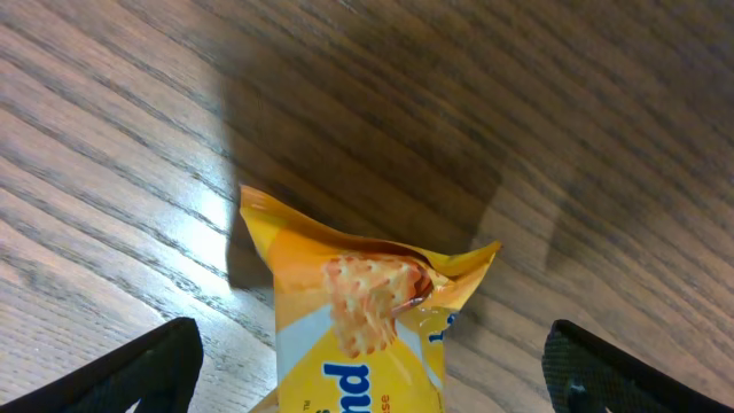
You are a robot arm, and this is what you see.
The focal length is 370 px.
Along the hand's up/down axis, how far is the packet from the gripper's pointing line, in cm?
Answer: up: 2.0
